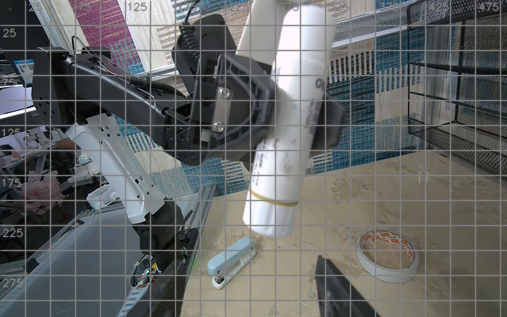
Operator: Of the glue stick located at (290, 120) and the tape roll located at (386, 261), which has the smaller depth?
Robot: glue stick
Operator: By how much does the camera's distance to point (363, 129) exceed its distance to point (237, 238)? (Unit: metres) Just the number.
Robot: 0.179
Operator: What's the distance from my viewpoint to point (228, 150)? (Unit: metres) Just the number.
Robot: 0.121
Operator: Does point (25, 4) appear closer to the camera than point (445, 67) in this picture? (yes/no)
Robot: No
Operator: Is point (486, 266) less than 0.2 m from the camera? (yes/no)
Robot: No
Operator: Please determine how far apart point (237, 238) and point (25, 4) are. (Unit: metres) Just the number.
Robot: 0.892
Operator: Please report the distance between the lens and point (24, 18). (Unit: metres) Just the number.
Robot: 0.595
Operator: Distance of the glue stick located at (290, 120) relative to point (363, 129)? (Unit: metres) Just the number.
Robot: 0.691
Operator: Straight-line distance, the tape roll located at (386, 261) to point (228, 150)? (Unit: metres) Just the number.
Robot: 0.388
